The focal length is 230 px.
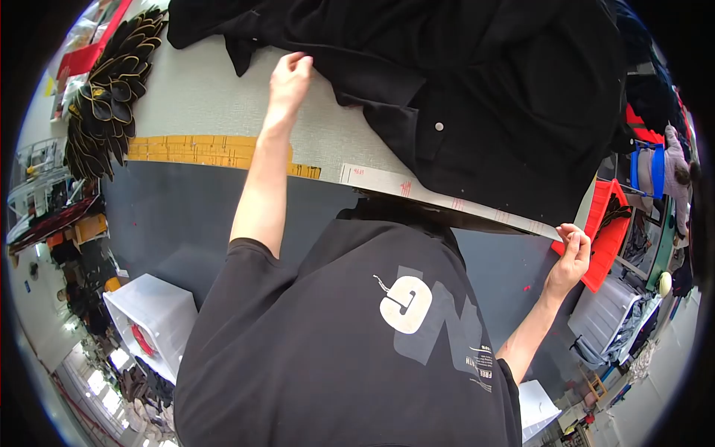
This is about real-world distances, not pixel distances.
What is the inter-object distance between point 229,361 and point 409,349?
0.177m

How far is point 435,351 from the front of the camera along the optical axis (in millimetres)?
223

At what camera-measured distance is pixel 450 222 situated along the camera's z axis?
525 mm

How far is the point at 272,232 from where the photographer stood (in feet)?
1.022

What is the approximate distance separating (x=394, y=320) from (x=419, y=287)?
0.252ft

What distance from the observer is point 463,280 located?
34.1 centimetres

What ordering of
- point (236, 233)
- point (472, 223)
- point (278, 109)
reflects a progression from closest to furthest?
point (278, 109), point (236, 233), point (472, 223)

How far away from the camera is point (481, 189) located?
1.304ft

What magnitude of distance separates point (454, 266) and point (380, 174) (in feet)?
0.693

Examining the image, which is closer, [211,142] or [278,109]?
[278,109]

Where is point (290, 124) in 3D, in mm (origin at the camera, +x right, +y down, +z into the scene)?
(-93, -153, 287)

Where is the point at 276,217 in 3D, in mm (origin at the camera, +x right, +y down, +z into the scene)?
(-115, -23, 313)

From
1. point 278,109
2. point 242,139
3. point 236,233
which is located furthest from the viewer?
point 242,139

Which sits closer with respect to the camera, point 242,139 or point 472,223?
point 242,139

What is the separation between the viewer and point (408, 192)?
1.374 feet

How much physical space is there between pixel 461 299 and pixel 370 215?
292 millimetres

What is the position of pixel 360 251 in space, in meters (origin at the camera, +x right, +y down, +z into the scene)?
(0.005, 0.026, 0.346)

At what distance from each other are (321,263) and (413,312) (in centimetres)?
17.2

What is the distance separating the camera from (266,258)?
0.972ft

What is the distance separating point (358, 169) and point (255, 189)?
0.649 ft

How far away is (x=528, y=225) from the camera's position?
411mm

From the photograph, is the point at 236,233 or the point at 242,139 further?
the point at 242,139

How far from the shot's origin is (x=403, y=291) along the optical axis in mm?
287
